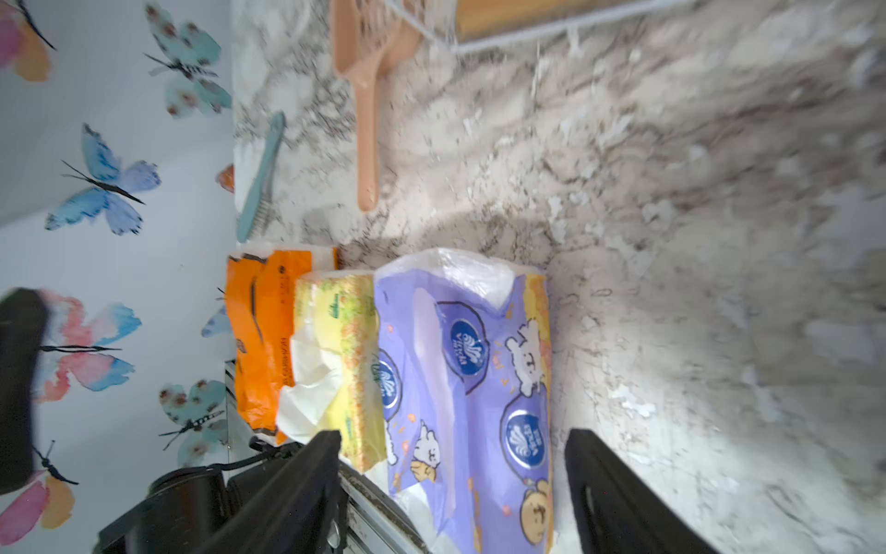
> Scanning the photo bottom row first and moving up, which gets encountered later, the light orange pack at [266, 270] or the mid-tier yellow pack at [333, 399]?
The light orange pack.
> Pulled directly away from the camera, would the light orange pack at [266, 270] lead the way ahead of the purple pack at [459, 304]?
Yes.
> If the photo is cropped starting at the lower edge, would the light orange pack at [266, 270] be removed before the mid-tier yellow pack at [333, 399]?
No.
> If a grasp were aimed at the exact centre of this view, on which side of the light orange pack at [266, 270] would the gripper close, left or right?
Right.
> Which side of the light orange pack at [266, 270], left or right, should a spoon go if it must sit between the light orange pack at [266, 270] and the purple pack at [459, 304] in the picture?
Right.
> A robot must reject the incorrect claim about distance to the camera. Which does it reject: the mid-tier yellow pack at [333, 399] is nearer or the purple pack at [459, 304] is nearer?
The mid-tier yellow pack is nearer.
